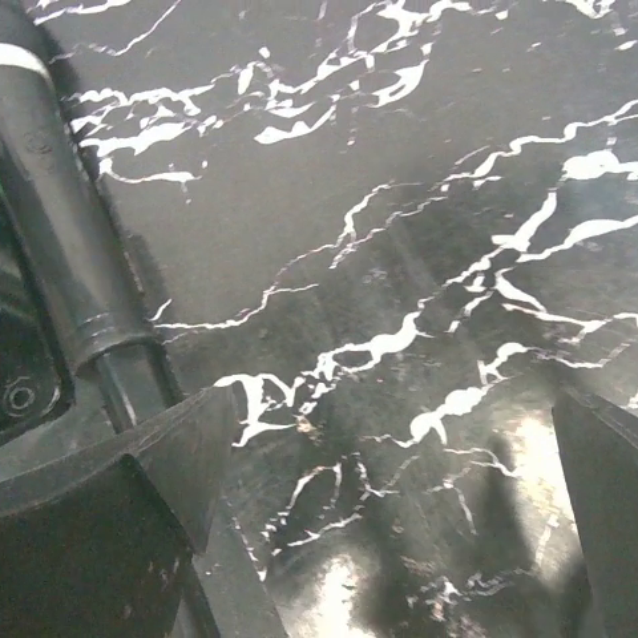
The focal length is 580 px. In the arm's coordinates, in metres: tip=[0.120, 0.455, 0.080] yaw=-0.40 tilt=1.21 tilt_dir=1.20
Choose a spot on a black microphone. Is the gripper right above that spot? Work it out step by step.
Black microphone: at (36, 185)
Spot straight below the gripper: (404, 434)
Error right in the picture ≈ -0.139 m
Error up in the picture ≈ 0.093 m
Picture right, in the arm's axes = (cos(yaw), sin(yaw)) = (cos(-0.40), sin(-0.40)) = (0.921, -0.389)
Picture up, in the arm's axes = (-sin(yaw), cos(yaw)) = (0.389, 0.921)
Move = error right × picture right + error up × picture up = -0.139 × (0.921, -0.389) + 0.093 × (0.389, 0.921) = (-0.092, 0.140) m
New position = tip + move = (0.120, 0.455) + (-0.092, 0.140) = (0.028, 0.595) m
Distance to move = √((-0.092)² + 0.140²) = 0.168 m
Lined up (within 0.02 m)? 0.168 ≥ 0.02, so no
